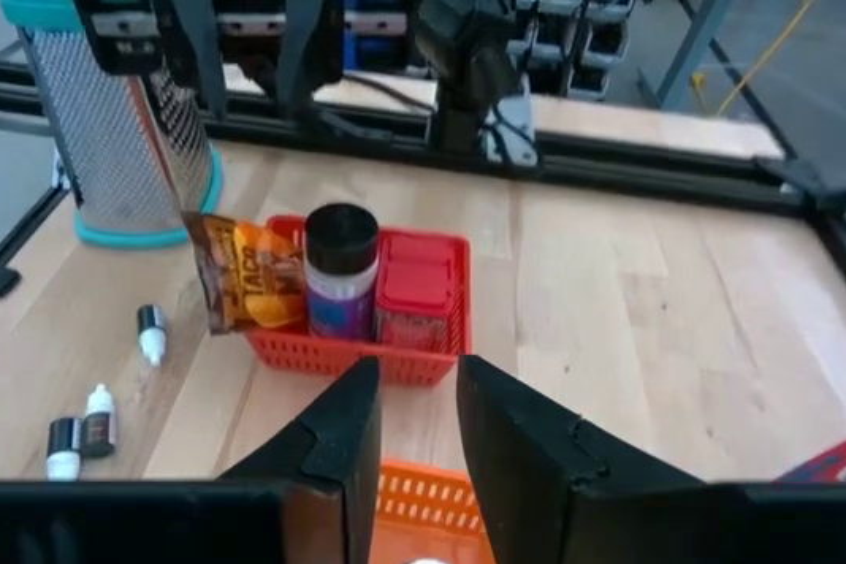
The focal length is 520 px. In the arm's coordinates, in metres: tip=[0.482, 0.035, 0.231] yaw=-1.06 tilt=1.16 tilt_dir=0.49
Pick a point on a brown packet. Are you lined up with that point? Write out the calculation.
Brown packet: at (235, 273)
Spot straight below the gripper: below the picture
Offset right in the picture: about -0.087 m
Offset up in the picture: about 0.169 m
Picture right, in the arm's axes = (cos(yaw), sin(yaw)) = (cos(-1.06), sin(-1.06)) = (0.489, -0.872)
Picture up, in the arm's axes = (-sin(yaw), cos(yaw)) = (0.872, 0.489)
Move = offset right * picture right + offset up * picture up = -0.087 * (0.489, -0.872) + 0.169 * (0.872, 0.489) = (0.105, 0.159) m
New position = tip + move = (0.482, 0.035) + (0.105, 0.159) = (0.587, 0.194) m
Distance to move = sqrt(0.105^2 + 0.159^2) = 0.191 m
Lined up (within 0.02 m)? 0.191 >= 0.02, so no
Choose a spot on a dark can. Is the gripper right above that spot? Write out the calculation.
Dark can: at (339, 265)
Spot straight below the gripper: below the picture
Offset right in the picture: about -0.022 m
Offset up in the picture: about 0.159 m
Picture right, in the arm's axes = (cos(yaw), sin(yaw)) = (cos(-1.06), sin(-1.06)) = (0.489, -0.872)
Picture up, in the arm's axes = (-sin(yaw), cos(yaw)) = (0.872, 0.489)
Move = offset right * picture right + offset up * picture up = -0.022 * (0.489, -0.872) + 0.159 * (0.872, 0.489) = (0.128, 0.097) m
New position = tip + move = (0.482, 0.035) + (0.128, 0.097) = (0.610, 0.132) m
Distance to move = sqrt(0.128^2 + 0.097^2) = 0.161 m
Lined up (within 0.02 m)? 0.161 >= 0.02, so no
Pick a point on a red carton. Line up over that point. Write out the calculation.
Red carton: at (415, 293)
Spot straight below the gripper: below the picture
Offset right in the picture: about 0.024 m
Offset up in the picture: about 0.156 m
Picture right, in the arm's axes = (cos(yaw), sin(yaw)) = (cos(-1.06), sin(-1.06)) = (0.489, -0.872)
Picture up, in the arm's axes = (-sin(yaw), cos(yaw)) = (0.872, 0.489)
Move = offset right * picture right + offset up * picture up = 0.024 * (0.489, -0.872) + 0.156 * (0.872, 0.489) = (0.148, 0.055) m
New position = tip + move = (0.482, 0.035) + (0.148, 0.055) = (0.630, 0.090) m
Distance to move = sqrt(0.148^2 + 0.055^2) = 0.158 m
Lined up already (within 0.02 m)? 0.158 >= 0.02, so no
